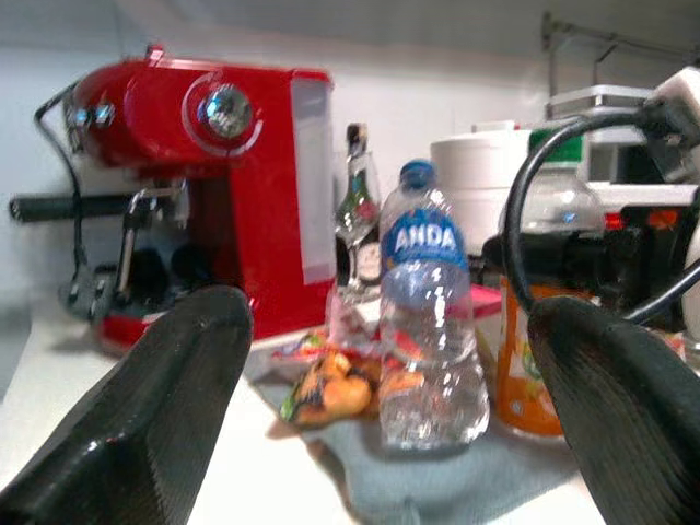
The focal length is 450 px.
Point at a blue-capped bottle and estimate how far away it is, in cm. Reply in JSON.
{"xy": [433, 398], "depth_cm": 23.4}
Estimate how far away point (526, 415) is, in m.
0.261
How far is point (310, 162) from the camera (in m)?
0.475
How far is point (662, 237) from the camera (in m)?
0.193
